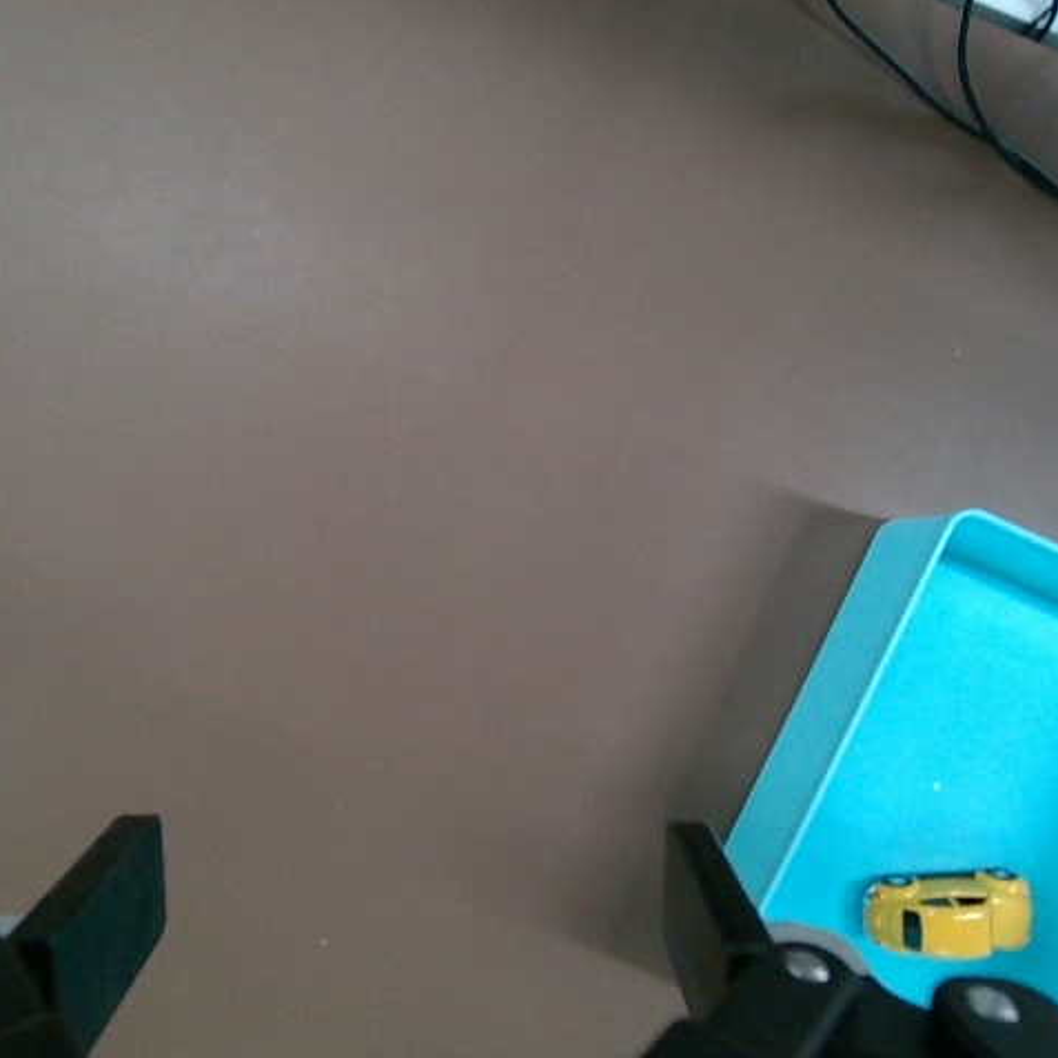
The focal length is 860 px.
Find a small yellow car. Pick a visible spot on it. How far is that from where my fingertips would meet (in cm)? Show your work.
Where the fingertips would meet: at (421, 841), depth ~ 16.4 cm
Small yellow car: at (939, 914), depth ~ 53.9 cm
Forward = object depth - fingertip depth = 53.9 - 16.4 = 37.5 cm
Right of the fingertips ~ 30.3 cm
Down from the fingertips ~ 18.5 cm
Straight-line distance = sqrt(forward**2 + right**2 + down**2) = sqrt(37.5**2 + 30.3**2 + 18.5**2) = 51.6 cm
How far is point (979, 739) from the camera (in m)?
0.56
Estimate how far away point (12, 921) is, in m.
0.58
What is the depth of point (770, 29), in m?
0.54
